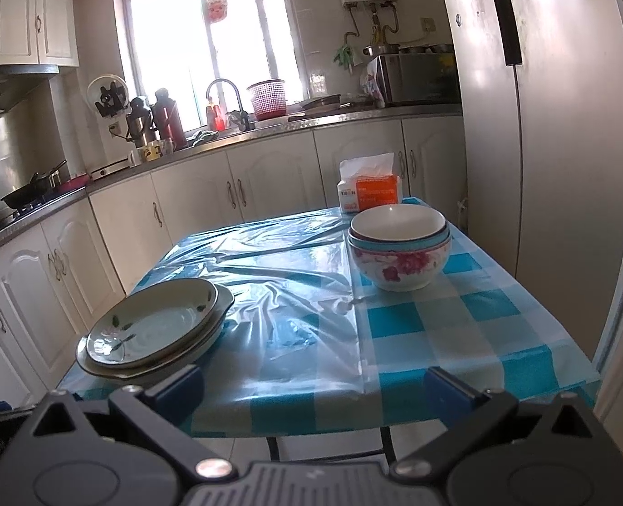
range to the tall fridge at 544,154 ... 0.598m
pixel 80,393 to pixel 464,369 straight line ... 0.374m
